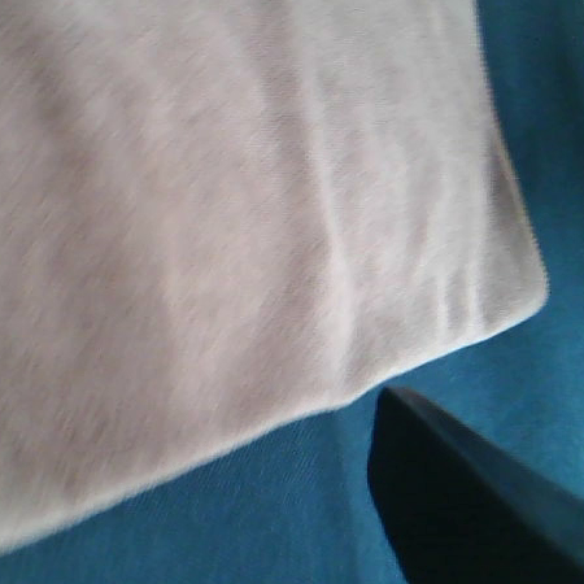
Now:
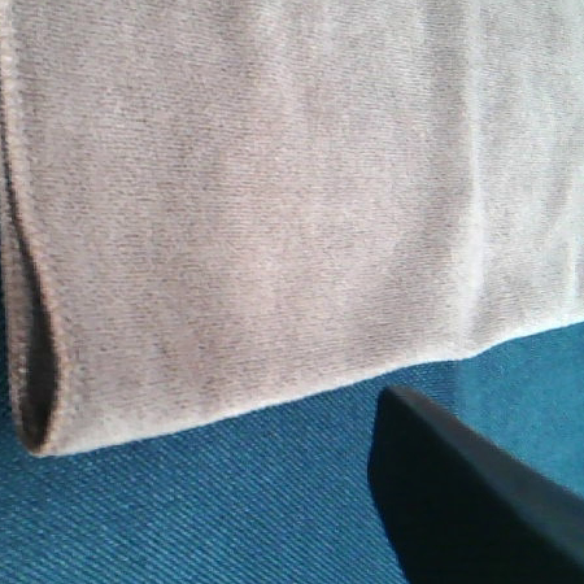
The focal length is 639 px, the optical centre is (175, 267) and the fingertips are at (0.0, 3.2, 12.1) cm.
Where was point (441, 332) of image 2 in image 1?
[315, 384]
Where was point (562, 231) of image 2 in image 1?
[427, 267]
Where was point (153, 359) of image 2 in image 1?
[6, 459]
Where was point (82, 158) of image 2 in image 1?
out of view
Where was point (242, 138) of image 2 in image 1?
[83, 228]
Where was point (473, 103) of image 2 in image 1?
[319, 161]
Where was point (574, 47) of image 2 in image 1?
[415, 94]
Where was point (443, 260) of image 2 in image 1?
[309, 313]
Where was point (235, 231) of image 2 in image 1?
[87, 319]
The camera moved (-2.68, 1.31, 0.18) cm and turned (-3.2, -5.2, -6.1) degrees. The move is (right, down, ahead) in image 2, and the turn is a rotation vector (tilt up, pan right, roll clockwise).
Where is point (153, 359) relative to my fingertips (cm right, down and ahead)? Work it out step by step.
Same point in image 1: (6, 459)
Lens distortion: small
Without the rotation = (6, 459) rotated by (3.2, 5.2, 6.1) degrees = (52, 402)
Disparity in x = 52 − 153 = -101 px
Pixels from centre = 52 − 175 = -123 px
Depth = (focal length × move right − pixels from centre × move ahead) ÷ disparity = (639 × (-2.68) − (-123) × 0.18) ÷ (-101) = (-1712.52 − (-22.14)) ÷ (-101) = -1690.38 ÷ (-101) = 16.7 cm
Right of the camera = (x − centre x) × depth ÷ focal length = (153 − 175) × 16.7 ÷ 639 = -0.6 cm
Down from the camera = (y − centre y) × depth ÷ focal length = (359 − 267) × 16.7 ÷ 639 = 2.4 cm
Offset = (right, down, depth) − fingertips = (-0.6, 2.4, 16.7) − (0.0, 3.2, 12.1) = (-0.6, -0.8, 4.6) cm
If I closed now, would that point be between the fingertips? no
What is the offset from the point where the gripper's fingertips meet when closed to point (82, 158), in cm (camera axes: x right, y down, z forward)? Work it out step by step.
Same point in image 1: out of view, so can't triangulate
Estimated depth ≈ 15.6 cm
Right of the camera = (x − centre x) × depth ÷ focal length = (82 − 175) × 15.6 ÷ 639 = -2.3 cm
Down from the camera = (y − centre y) × depth ÷ focal length = (158 − 267) × 15.6 ÷ 639 = -2.7 cm
Offset = (right, down, depth) − fingertips = (-2.3, -2.7, 15.6) − (0.0, 3.2, 12.1) = (-2.3, -5.9, 3.5) cm
If I closed now, would that point be between the fingertips? no
